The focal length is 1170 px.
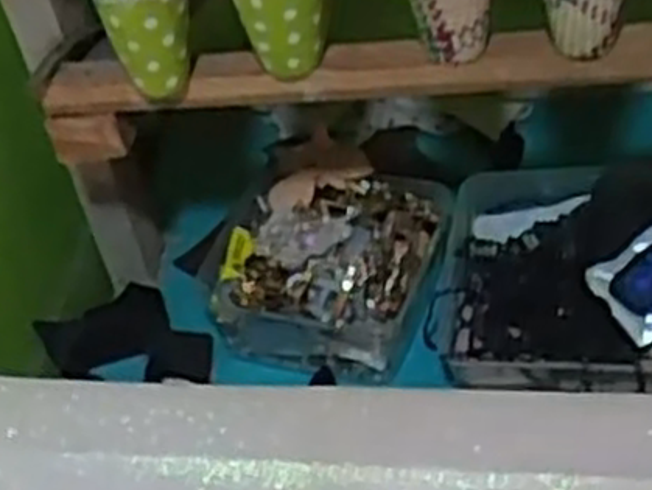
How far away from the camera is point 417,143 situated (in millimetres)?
1044

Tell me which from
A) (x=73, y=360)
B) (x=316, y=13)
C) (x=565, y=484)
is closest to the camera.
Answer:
(x=565, y=484)

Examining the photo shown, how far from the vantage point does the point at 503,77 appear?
70.7 cm

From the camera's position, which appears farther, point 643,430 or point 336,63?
point 336,63

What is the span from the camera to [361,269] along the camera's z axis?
2.799 ft

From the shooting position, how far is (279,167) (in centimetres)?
91.7

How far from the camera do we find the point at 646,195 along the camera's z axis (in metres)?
0.854

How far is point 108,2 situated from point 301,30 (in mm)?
113

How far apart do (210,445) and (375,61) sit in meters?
0.248

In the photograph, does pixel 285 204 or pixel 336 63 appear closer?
pixel 336 63

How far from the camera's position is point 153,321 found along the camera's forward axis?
0.896 metres

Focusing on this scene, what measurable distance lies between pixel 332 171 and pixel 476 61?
231 millimetres

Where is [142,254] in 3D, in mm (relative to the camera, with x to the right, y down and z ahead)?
(-149, 7, 944)

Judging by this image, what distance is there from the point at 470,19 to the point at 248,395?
0.246 metres

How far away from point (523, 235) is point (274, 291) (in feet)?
0.611

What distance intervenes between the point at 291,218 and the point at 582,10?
1.015 feet

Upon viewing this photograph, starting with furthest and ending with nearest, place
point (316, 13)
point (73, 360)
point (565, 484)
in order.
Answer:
point (73, 360), point (316, 13), point (565, 484)

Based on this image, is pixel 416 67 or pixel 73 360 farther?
pixel 73 360

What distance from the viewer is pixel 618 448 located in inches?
24.65

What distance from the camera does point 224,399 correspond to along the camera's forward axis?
0.674 meters

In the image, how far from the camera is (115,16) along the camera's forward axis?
68.1 centimetres

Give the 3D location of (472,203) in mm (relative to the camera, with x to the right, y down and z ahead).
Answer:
(108, -31, 898)

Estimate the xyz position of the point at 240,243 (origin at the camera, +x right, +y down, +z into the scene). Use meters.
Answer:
(-0.065, -0.001, 0.892)
